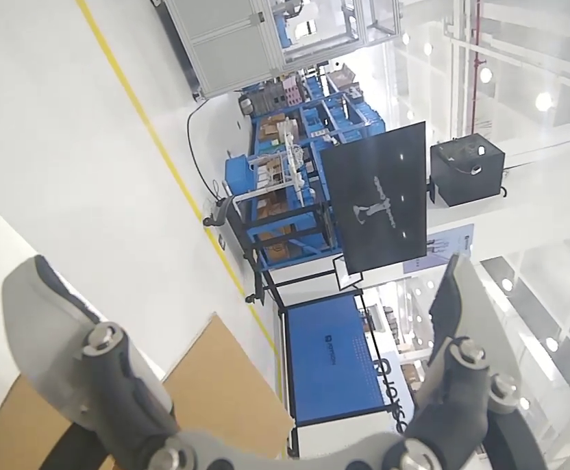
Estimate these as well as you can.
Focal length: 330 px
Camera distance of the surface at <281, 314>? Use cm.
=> 417.3 centimeters
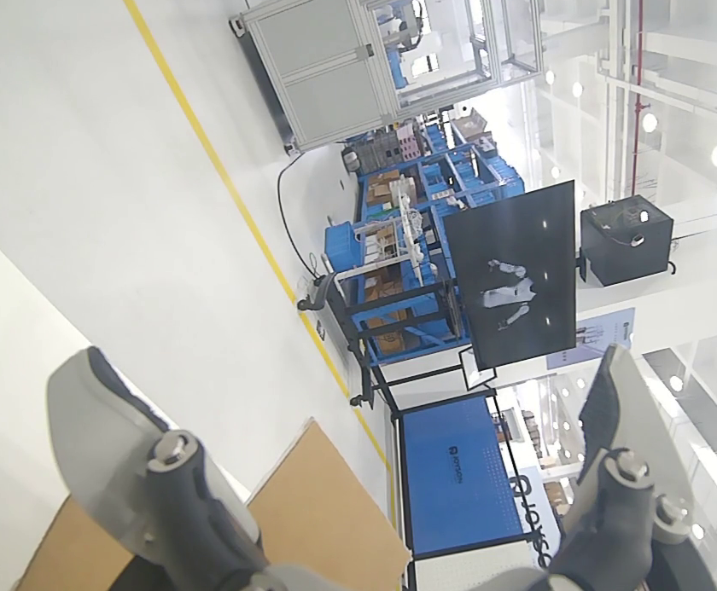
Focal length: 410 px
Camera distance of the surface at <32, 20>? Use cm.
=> 130.9 centimeters
